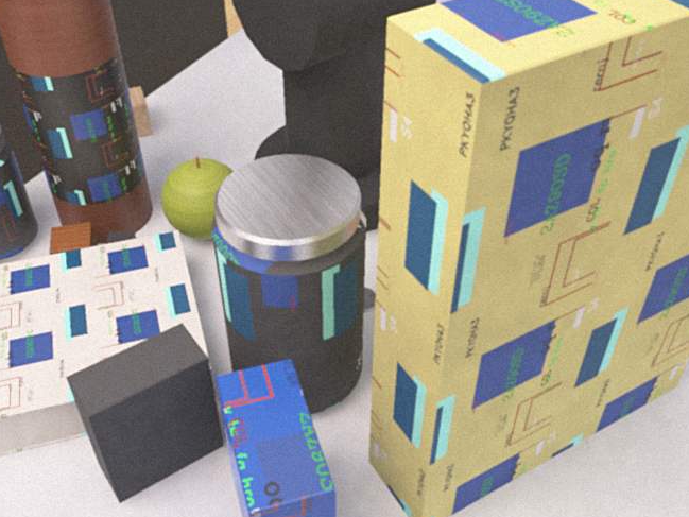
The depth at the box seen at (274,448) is 14.5 inches.
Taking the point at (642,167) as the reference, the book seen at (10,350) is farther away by 6.4 inches.
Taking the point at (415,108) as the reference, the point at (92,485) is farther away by 6.9 inches.
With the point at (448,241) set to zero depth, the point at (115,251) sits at 10.4 inches.
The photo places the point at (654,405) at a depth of 19.9 inches.
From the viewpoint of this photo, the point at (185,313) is 20.3 inches away.
